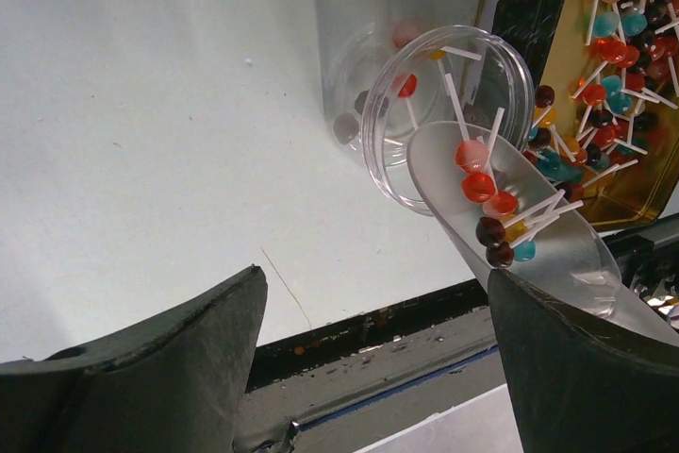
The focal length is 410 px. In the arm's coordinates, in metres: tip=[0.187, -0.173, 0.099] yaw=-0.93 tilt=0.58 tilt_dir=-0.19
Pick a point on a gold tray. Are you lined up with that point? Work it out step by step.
Gold tray: at (628, 203)
Spot straight below the gripper: (301, 184)
Offset right in the image ≈ 0.257 m
Offset up in the image ≈ -0.052 m
Image right, in the arm's axes = (cos(yaw), sin(yaw)) = (cos(-0.93), sin(-0.93)) = (0.598, -0.802)
Image up, in the arm's axes = (-sin(yaw), cos(yaw)) = (0.802, 0.598)
Move = offset right * image right + offset up * image up = 0.257 * (0.598, -0.802) + (-0.052) * (0.802, 0.598) = (0.112, -0.237) m
New position = tip + move = (0.187, -0.173) + (0.112, -0.237) = (0.299, -0.410) m
Distance to move = sqrt(0.112^2 + (-0.237)^2) = 0.262 m
Lined up (within 0.02 m)? 0.262 >= 0.02, so no
